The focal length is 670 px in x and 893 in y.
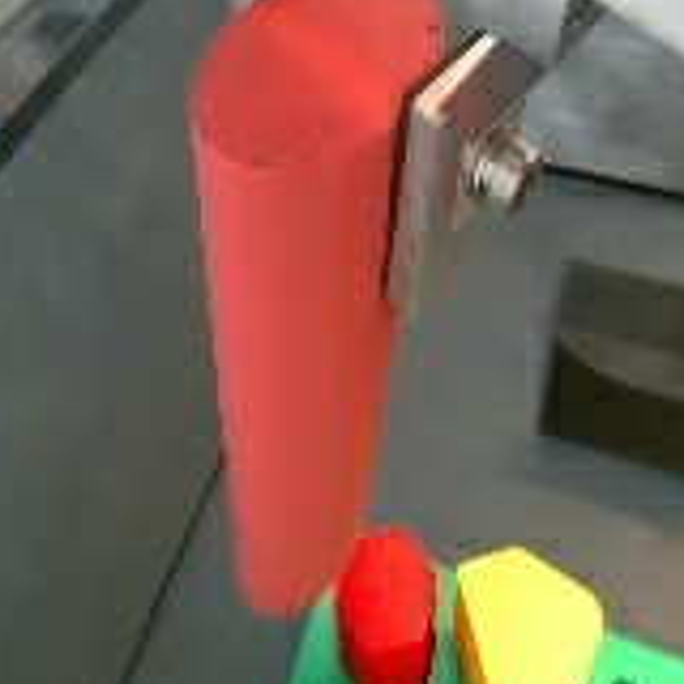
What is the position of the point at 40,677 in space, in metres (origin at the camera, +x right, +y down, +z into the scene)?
(-0.172, 0.143, 0.371)

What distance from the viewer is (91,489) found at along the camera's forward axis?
1.354 ft

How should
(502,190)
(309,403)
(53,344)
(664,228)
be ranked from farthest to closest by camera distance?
(664,228) > (53,344) > (309,403) > (502,190)

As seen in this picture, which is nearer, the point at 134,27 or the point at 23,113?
the point at 23,113

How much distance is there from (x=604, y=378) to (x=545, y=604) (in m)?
0.159

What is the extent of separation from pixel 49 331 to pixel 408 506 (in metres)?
0.252

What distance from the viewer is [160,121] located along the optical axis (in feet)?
1.652

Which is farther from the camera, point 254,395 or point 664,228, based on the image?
point 664,228

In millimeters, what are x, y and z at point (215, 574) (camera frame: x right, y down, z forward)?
(-84, 116, 442)

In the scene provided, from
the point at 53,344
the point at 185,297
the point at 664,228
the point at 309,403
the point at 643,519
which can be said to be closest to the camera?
the point at 309,403

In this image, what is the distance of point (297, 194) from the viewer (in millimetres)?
115

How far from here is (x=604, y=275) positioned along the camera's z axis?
518mm

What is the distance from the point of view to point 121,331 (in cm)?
44.8

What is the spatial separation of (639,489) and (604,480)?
0.86 inches

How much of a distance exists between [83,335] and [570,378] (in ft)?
1.050

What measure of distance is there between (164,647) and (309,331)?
13.09 inches

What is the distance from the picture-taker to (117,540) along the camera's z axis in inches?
16.46

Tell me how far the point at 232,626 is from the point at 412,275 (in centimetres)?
33.5

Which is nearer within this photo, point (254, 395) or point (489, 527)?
point (254, 395)

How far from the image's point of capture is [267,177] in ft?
0.368

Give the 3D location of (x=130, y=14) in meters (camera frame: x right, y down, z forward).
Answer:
(-0.166, -0.192, 0.514)

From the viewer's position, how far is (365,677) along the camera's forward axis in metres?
0.327

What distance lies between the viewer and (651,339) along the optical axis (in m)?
0.512
